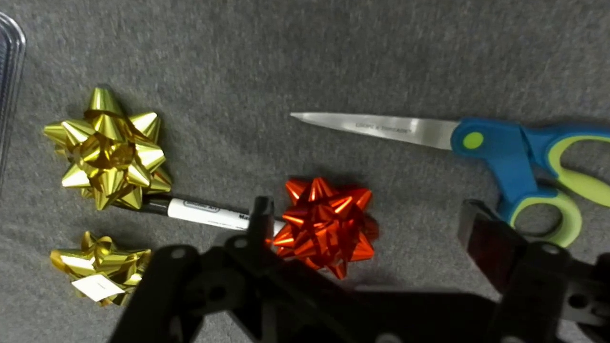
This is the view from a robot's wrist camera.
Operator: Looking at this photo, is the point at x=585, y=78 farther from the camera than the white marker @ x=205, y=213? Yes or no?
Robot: no
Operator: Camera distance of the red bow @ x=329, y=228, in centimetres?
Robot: roughly 19.6 centimetres
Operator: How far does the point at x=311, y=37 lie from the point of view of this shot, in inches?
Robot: roughly 6.8 inches
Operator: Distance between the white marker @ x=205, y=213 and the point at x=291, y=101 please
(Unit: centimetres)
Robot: roughly 9.3 centimetres
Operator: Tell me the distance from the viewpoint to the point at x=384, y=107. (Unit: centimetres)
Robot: roughly 18.6 centimetres
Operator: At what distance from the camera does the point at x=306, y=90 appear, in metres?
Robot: roughly 0.186 metres
